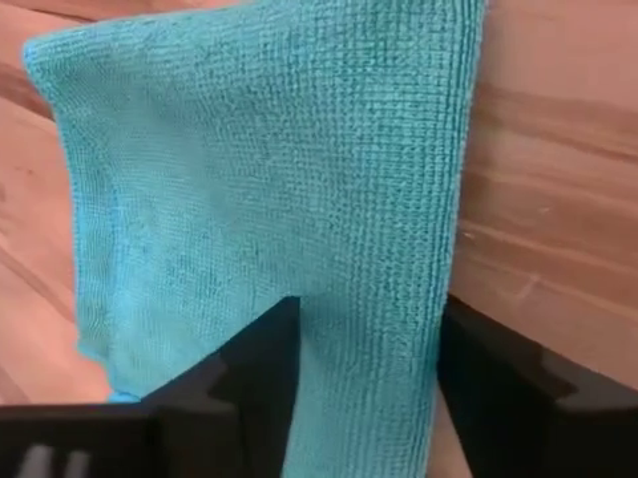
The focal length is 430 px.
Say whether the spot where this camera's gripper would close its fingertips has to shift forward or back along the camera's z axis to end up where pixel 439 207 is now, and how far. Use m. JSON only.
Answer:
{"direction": "back", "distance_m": 0.019}

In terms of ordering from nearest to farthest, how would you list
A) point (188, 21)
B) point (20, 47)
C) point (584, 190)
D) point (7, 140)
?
point (584, 190)
point (188, 21)
point (20, 47)
point (7, 140)

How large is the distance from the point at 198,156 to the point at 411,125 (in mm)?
68

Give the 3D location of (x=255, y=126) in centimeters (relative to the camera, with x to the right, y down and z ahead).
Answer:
(-1.6, -2.8, 10.9)

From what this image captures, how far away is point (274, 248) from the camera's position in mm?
120

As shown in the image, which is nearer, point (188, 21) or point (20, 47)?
point (188, 21)

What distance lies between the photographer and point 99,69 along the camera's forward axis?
0.135 meters

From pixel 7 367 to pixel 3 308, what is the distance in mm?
43

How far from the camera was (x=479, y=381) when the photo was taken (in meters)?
0.077

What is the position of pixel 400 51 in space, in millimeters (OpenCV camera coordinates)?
(16, -38, 85)

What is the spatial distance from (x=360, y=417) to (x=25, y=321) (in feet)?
0.716

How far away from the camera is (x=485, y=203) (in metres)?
0.094

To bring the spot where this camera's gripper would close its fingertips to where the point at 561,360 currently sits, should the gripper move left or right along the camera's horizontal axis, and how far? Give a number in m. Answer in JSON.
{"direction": "right", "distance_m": 0.026}

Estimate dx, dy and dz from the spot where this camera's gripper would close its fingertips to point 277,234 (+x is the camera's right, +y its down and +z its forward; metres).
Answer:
(-0.025, -0.020, 0.009)

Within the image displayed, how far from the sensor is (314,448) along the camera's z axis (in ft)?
0.411

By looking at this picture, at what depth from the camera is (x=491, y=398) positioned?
7.3 cm

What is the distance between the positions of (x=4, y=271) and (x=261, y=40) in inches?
9.05

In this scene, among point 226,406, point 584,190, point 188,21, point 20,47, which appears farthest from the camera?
point 20,47

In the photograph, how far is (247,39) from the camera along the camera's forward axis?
101 mm

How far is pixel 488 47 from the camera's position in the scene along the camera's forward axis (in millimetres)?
88

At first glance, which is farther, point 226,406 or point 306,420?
point 306,420

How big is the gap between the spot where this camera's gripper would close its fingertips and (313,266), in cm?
1.9

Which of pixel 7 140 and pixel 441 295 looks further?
pixel 7 140

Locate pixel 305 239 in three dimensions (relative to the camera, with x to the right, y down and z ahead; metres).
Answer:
(-0.003, 0.000, 0.111)

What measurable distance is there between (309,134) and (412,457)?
84 millimetres

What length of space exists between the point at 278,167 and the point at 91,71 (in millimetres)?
77

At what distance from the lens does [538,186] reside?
87 millimetres
